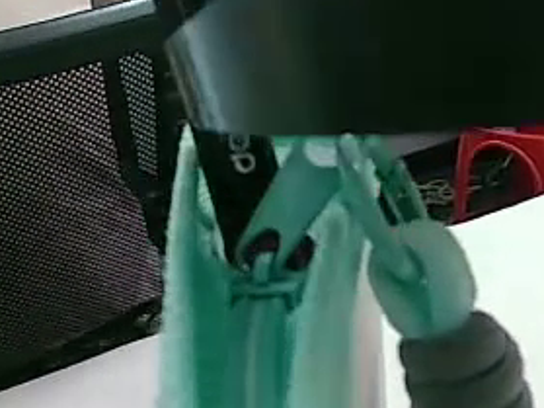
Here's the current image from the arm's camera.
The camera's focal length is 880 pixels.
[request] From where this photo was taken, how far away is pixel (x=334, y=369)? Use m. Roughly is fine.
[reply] 0.10 m
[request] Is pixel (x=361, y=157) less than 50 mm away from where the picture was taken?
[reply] No
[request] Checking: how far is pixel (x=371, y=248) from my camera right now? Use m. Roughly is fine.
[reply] 0.11 m
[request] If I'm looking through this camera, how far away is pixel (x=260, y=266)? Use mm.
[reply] 108 mm
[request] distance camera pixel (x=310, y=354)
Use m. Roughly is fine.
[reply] 0.10 m
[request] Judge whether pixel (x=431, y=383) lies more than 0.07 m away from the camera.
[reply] Yes
